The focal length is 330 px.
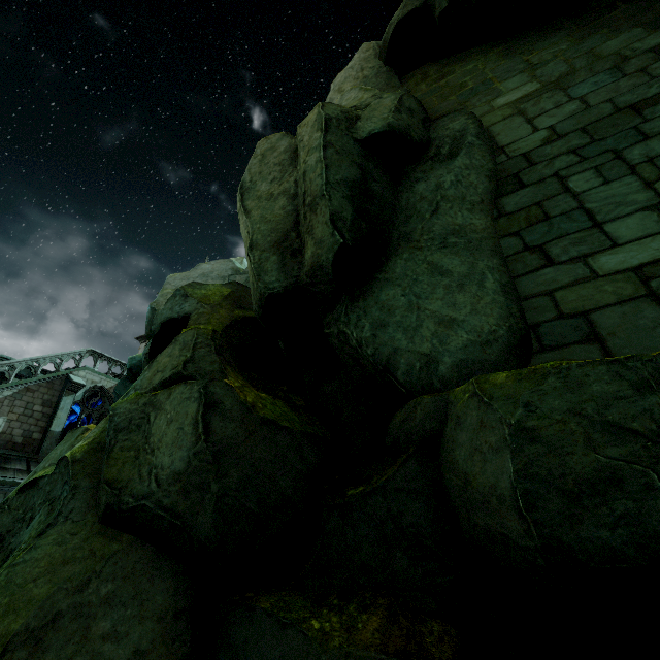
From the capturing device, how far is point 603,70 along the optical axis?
6355 millimetres

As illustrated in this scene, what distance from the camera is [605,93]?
607 cm

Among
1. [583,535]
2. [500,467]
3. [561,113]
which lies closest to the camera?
[583,535]

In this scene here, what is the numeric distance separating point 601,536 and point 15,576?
623cm

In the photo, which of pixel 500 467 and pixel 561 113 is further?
pixel 561 113

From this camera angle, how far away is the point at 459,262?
17.9 ft

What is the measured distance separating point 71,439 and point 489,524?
7356 mm

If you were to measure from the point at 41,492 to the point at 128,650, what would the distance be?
315 centimetres

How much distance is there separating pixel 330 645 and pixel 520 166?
7.57 meters

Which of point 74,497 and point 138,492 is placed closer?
point 138,492

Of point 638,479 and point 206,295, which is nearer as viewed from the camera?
point 638,479

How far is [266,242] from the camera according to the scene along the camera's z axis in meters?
6.72

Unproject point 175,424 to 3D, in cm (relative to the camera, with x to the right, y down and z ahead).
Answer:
(-232, 142, 498)

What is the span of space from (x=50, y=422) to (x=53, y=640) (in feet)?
58.7

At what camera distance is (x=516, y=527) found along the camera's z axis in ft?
7.67

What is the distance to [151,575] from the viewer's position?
4223mm

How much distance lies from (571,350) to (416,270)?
8.16 feet

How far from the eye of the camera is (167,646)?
3.81 metres

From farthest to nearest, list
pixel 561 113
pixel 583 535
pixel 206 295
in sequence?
1. pixel 206 295
2. pixel 561 113
3. pixel 583 535

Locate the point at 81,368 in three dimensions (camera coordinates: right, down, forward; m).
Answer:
(-14.68, 2.29, 19.53)

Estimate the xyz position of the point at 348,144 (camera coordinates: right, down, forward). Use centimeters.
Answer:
(37, -384, 684)

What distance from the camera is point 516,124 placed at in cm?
670

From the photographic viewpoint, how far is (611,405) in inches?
96.7
